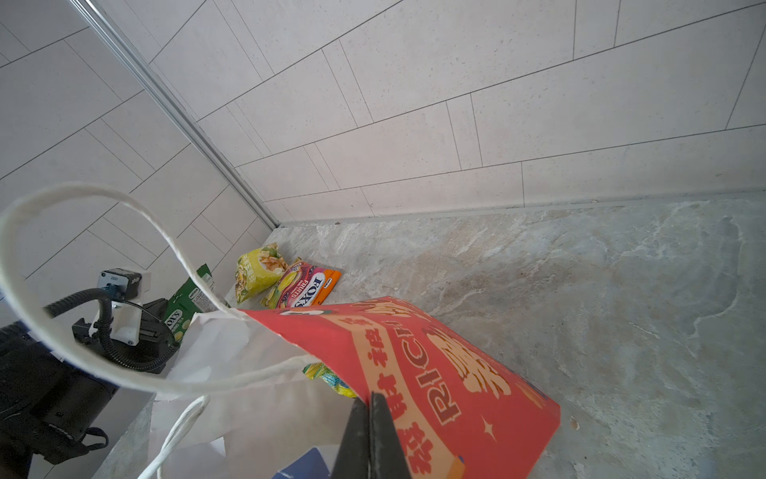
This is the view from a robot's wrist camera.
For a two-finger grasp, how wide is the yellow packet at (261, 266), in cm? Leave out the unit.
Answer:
12.2
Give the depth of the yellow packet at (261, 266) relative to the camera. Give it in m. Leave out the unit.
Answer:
0.650
